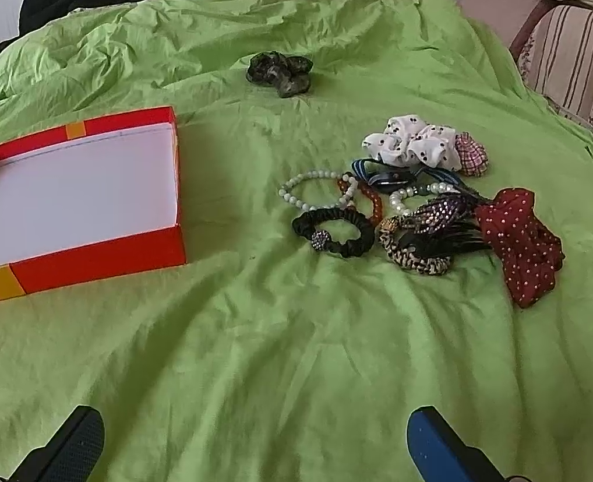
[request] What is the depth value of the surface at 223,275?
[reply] Around 8.3in.
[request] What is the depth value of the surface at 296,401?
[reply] Around 5.9in.
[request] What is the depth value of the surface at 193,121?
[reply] Around 16.4in.
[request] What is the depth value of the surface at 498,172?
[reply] Around 14.4in.
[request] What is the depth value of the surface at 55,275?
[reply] Around 7.4in.
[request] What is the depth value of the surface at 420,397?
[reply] Around 5.9in.
